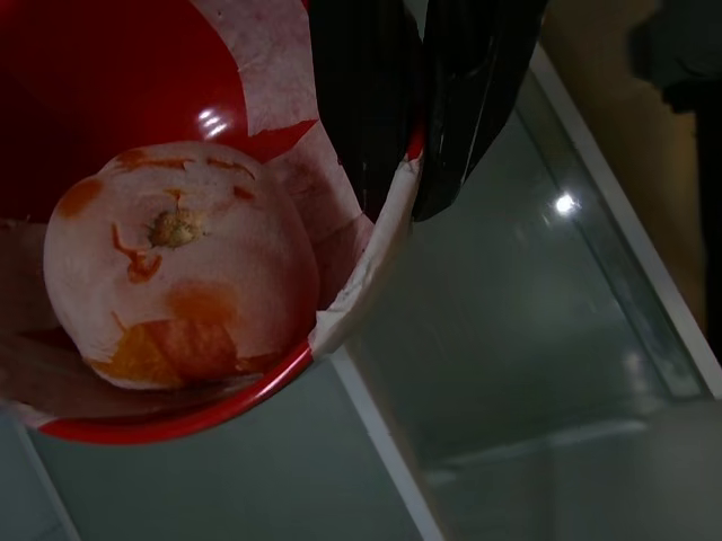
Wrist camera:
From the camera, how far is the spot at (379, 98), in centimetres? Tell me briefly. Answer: The spot at (379, 98) sits 6.7 centimetres from the camera.
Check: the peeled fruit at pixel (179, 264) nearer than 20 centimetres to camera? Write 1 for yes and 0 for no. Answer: 1
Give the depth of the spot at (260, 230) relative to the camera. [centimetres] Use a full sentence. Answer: Along the camera's viewing axis, the spot at (260, 230) is 10.2 centimetres out.
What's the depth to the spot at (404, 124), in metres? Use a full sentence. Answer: The distance from the camera to the spot at (404, 124) is 0.070 metres.
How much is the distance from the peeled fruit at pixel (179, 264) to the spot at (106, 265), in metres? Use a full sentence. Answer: Taking depth into account, the peeled fruit at pixel (179, 264) and the spot at (106, 265) are 0.017 metres apart.
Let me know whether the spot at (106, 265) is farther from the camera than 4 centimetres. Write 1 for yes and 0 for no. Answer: 1
